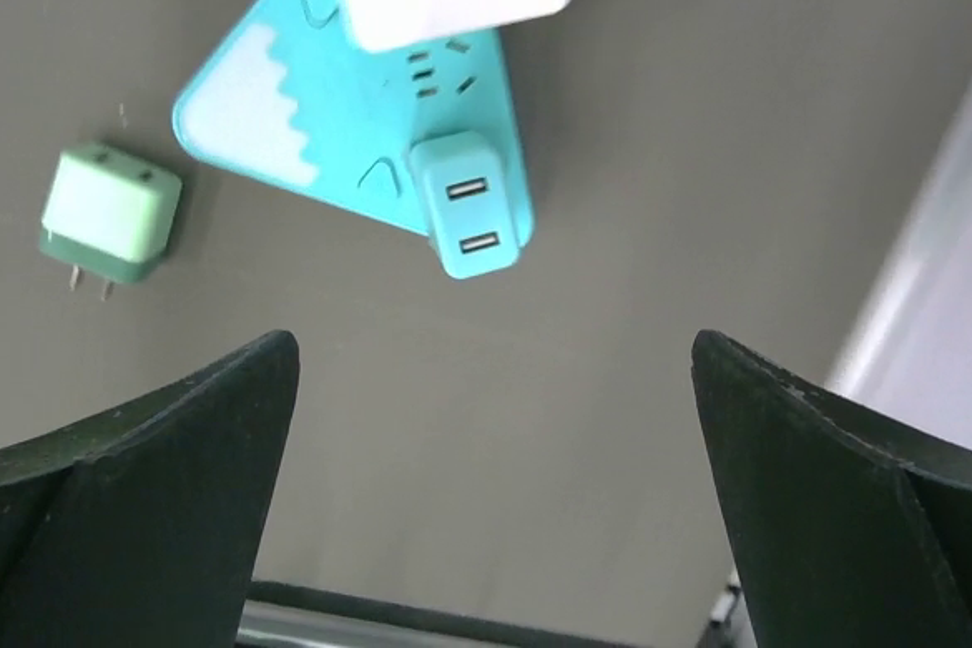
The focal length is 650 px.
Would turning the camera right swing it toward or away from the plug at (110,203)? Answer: away from
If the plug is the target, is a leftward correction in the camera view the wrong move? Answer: no
